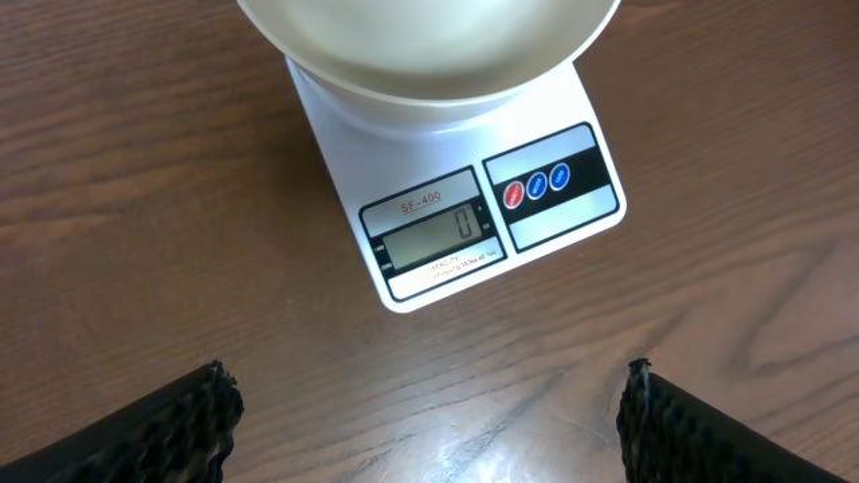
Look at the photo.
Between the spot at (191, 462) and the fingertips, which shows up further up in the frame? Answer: The fingertips.
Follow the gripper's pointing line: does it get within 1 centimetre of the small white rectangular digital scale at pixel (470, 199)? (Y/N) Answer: N.
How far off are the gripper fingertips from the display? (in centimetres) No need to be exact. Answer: ~15 centimetres.
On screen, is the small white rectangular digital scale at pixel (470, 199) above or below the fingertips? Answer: Above.
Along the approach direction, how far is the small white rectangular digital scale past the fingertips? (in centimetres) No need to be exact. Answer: ~16 centimetres.
